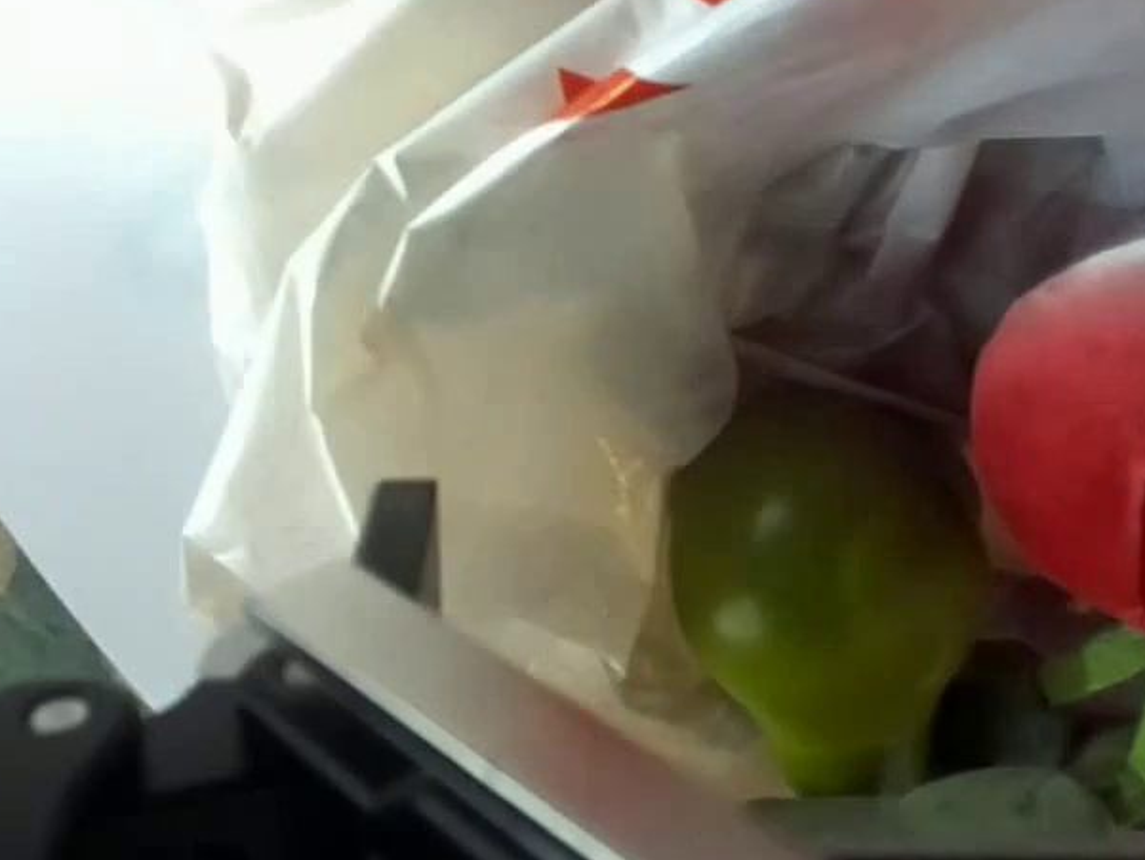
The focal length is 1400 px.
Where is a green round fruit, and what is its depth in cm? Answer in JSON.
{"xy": [823, 540], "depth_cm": 27.5}
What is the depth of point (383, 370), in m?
0.25
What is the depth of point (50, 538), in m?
0.42
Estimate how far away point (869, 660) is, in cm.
27.7
